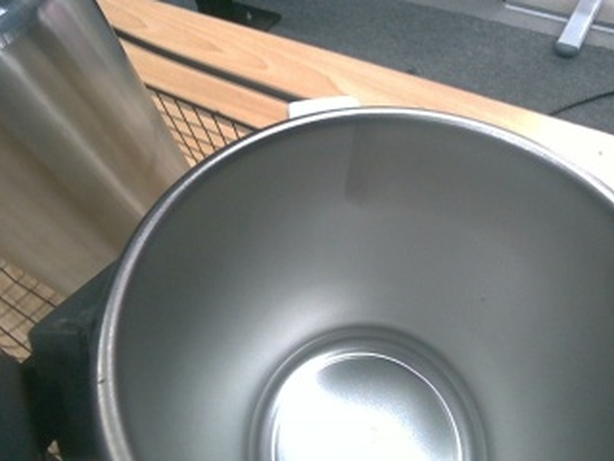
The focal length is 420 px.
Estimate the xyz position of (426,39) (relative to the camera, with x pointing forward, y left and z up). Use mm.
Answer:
(1368, -404, 642)

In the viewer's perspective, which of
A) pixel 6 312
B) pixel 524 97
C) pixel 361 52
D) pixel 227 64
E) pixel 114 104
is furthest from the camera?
pixel 361 52

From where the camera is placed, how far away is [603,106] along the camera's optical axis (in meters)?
1.13

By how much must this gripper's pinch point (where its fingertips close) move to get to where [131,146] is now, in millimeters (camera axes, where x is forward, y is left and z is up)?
(50, 83, 38)

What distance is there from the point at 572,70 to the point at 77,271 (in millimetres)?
1470

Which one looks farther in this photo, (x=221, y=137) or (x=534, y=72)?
(x=534, y=72)

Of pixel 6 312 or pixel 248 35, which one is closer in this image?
pixel 6 312

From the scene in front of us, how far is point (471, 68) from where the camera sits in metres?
1.27

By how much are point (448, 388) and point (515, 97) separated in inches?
51.00

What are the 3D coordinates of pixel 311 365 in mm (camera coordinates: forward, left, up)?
(122, -2, -39)

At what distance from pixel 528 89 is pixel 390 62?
1.415ft

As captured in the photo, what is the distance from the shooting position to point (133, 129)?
0.16 meters

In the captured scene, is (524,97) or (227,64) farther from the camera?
(524,97)

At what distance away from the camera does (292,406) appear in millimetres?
116

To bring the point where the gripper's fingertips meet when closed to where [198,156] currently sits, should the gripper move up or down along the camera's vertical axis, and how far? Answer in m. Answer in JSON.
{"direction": "up", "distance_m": 0.060}

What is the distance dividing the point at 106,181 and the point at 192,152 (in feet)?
0.51

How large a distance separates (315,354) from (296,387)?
10 millimetres

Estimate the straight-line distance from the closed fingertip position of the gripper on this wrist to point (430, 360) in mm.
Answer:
36

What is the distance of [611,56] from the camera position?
1224 millimetres

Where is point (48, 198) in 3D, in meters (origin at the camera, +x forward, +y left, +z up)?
(0.148, 0.087, 0.011)

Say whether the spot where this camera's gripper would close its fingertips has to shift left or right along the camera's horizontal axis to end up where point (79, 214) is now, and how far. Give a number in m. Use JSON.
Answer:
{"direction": "left", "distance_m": 0.101}

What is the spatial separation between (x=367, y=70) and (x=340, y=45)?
1.18 m

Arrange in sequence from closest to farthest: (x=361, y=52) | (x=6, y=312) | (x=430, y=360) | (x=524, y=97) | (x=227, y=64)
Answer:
(x=430, y=360) < (x=6, y=312) < (x=227, y=64) < (x=524, y=97) < (x=361, y=52)

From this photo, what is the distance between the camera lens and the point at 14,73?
0.12m

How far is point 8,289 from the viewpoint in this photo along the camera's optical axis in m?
0.27

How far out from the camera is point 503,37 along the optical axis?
52.33 inches

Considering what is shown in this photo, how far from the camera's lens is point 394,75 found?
334 mm
